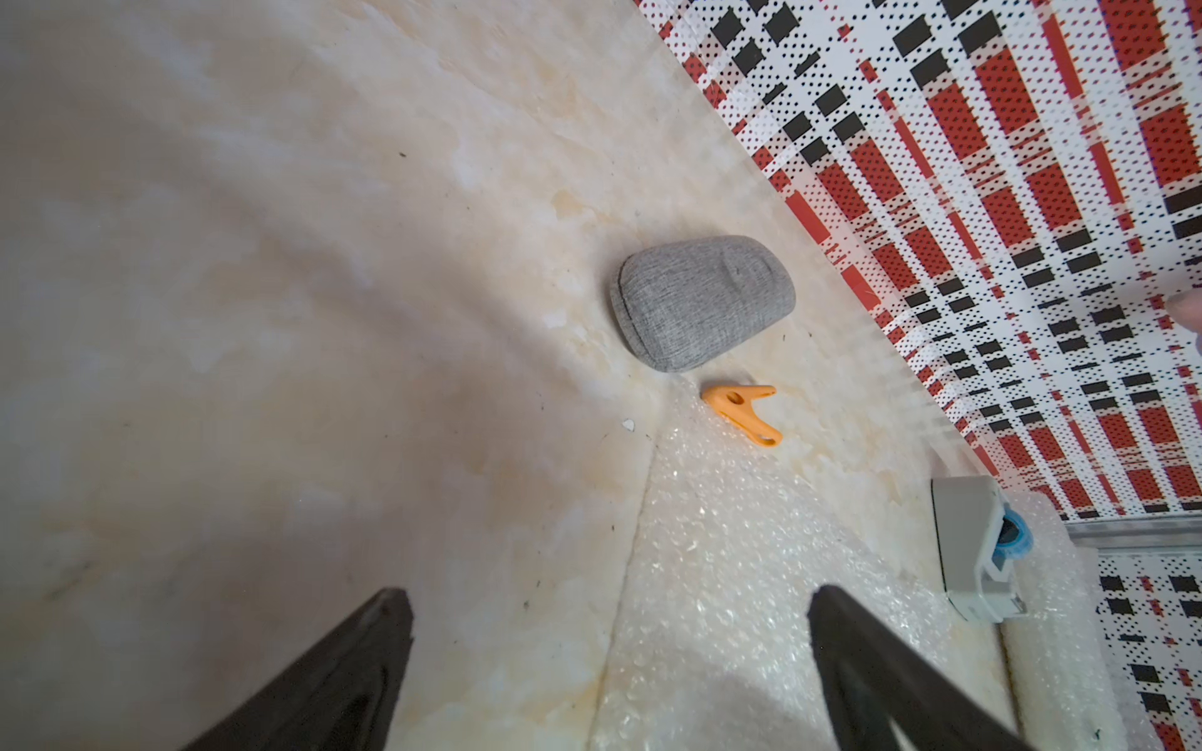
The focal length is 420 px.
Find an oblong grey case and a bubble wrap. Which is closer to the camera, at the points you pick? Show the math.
Oblong grey case: pixel (698, 295), depth ~ 20.3 cm
Bubble wrap: pixel (1066, 702), depth ~ 35.4 cm
Compare the depths: 20.3 < 35.4
Closer to the camera: oblong grey case
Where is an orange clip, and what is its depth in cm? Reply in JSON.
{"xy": [728, 400], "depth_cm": 23.9}
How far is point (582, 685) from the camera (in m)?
0.15
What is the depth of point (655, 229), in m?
0.26
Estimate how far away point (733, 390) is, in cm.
24.4
